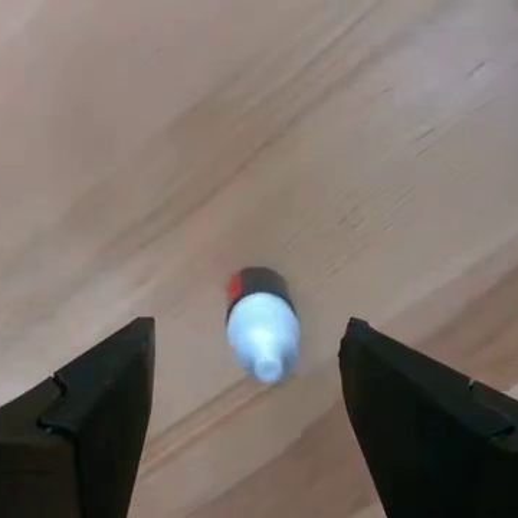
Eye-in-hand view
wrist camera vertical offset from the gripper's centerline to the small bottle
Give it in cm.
up 0.3 centimeters

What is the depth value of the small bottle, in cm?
~11.1 centimeters

